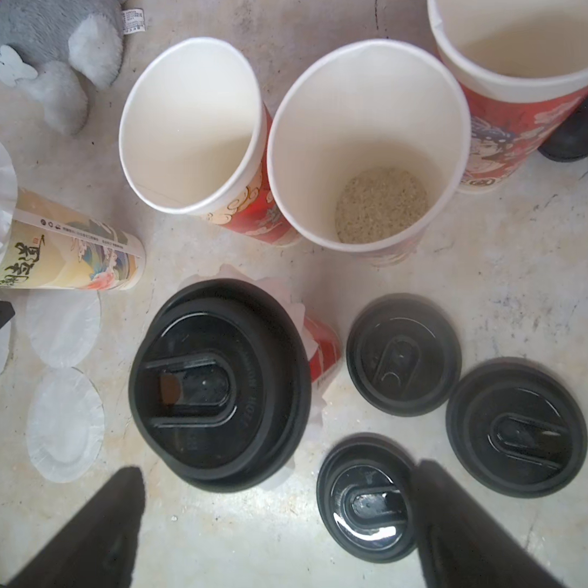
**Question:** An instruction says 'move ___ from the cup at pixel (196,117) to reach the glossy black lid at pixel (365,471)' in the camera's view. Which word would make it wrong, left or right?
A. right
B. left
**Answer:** B

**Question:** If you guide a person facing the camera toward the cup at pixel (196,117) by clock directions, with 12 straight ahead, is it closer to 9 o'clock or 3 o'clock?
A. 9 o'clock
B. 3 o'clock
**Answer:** B

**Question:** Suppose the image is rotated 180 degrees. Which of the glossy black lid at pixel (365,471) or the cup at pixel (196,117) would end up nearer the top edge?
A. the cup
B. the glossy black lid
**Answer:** B

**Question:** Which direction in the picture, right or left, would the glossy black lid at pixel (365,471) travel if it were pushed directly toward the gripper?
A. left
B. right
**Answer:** A

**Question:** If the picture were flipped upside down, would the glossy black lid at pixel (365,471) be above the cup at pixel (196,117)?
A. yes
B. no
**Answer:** A

